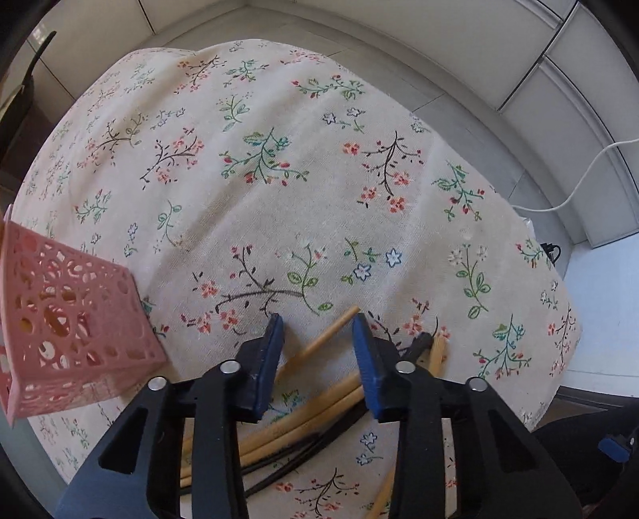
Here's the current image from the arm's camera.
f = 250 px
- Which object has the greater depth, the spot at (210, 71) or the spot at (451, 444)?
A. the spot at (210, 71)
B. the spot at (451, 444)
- A.
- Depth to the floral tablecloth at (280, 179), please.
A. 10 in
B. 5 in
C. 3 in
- B.
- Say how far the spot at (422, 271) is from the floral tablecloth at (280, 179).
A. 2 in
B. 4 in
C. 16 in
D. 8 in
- B.
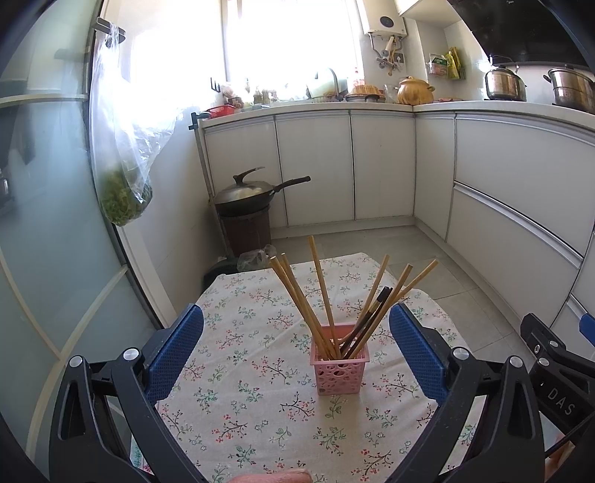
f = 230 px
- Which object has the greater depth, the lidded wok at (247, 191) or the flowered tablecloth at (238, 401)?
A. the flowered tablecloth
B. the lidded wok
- B.
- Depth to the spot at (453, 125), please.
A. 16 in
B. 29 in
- B.
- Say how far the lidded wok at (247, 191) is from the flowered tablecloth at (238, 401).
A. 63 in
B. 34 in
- B.
